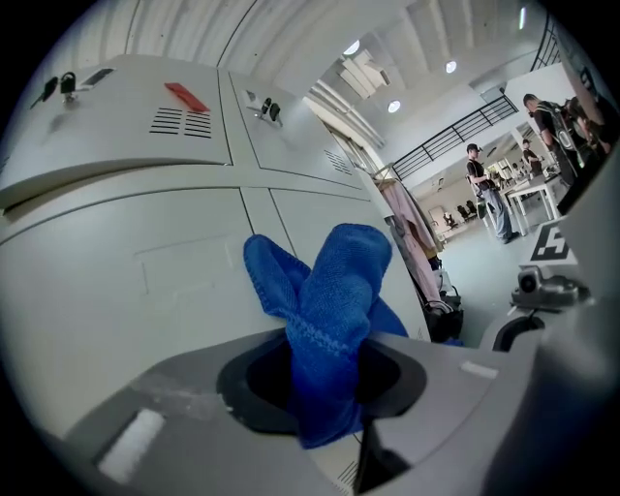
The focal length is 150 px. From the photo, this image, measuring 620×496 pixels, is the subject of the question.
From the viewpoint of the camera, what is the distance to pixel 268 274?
0.363 feet

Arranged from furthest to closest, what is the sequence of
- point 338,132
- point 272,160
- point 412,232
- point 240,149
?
point 338,132 → point 412,232 → point 272,160 → point 240,149

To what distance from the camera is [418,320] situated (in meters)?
0.273

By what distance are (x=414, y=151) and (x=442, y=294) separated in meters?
4.808

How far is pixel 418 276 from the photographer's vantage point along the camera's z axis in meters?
0.824

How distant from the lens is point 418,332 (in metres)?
0.257

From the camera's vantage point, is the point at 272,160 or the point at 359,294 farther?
the point at 272,160

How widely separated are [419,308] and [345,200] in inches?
12.66

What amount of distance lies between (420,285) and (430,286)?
67mm

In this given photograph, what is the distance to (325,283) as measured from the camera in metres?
0.084

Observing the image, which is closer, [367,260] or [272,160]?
[367,260]

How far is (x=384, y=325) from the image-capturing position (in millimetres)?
111

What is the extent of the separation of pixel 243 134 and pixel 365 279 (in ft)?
0.720

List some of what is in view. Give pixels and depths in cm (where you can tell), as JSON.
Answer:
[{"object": "locker door", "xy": [127, 282]}, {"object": "cloth", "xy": [328, 284], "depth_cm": 8.3}, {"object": "hall", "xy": [484, 189]}]

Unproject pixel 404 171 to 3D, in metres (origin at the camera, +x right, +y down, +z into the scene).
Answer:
(3.097, -2.653, 4.121)

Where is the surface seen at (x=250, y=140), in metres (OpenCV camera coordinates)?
(-0.080, -0.141, 0.155)

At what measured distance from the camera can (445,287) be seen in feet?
3.714

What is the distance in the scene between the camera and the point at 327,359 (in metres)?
0.066
